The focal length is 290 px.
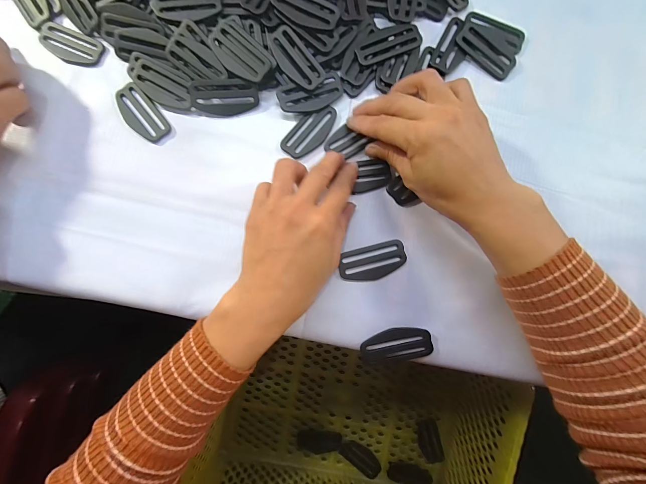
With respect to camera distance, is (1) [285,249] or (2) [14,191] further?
(2) [14,191]

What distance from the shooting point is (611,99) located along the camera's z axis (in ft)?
0.90

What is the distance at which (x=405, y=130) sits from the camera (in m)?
0.21

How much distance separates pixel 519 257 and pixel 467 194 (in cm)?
5.5

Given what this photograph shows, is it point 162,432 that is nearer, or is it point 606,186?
point 162,432

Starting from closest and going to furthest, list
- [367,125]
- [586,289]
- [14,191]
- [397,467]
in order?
[586,289] < [367,125] < [14,191] < [397,467]

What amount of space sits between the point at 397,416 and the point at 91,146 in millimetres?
478

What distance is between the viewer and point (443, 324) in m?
0.25

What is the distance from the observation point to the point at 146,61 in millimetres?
263

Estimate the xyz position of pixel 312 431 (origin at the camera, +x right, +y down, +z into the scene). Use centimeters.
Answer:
(-1.5, 26.3, 40.0)

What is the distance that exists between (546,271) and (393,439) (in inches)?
13.27

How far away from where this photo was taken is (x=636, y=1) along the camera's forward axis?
0.929ft

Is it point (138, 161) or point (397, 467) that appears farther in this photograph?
point (397, 467)

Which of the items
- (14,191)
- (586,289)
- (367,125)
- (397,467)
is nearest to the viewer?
(586,289)

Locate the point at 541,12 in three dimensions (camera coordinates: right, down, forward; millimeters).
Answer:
(209, -219, 275)

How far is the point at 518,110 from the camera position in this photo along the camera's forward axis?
27.2 cm

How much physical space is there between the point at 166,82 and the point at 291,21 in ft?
0.41

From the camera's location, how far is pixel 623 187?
10.30 inches

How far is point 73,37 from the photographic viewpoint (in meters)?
0.27

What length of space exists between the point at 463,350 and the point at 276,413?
0.911 feet

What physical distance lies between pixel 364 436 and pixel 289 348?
0.17m

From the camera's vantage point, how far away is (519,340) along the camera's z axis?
24.1 cm

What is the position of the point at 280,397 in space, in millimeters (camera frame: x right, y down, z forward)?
(-59, 213, 394)
